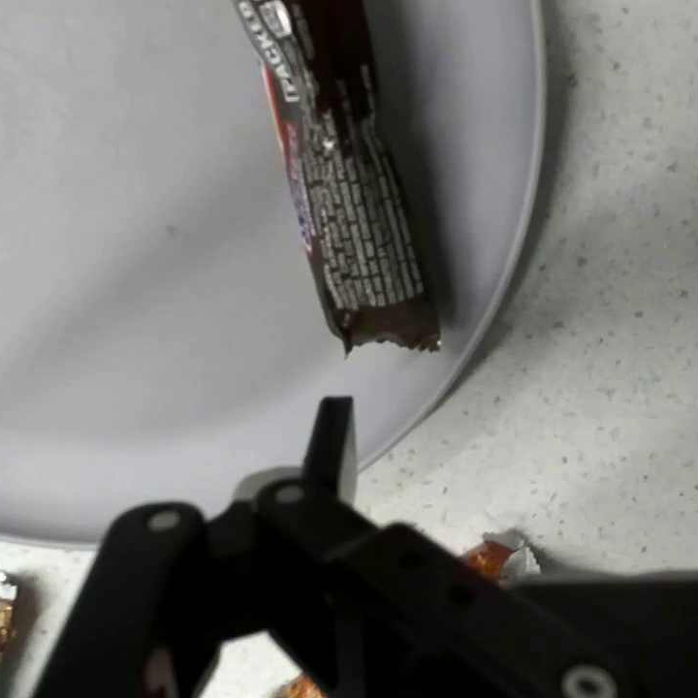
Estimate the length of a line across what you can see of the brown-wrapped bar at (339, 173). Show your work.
Physical span ≈ 2.7 cm
Opposite edges: (291, 188), (391, 159)
Span in pixels = √((391 − 291)² + (188 − 159)²) = 104 px
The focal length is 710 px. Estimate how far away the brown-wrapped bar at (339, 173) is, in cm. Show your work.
Distance from the camera = focal length × physical span / span in pixels = 710 × 2.7 / 104 = 18.4 cm
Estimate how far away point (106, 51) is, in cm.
18.4
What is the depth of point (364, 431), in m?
0.217
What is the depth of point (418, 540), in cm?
9.4
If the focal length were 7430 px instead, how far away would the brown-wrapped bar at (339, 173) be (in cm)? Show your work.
Distance from the camera = focal length × physical span / span in pixels = 7430 × 2.7 / 104 = 192.9 cm
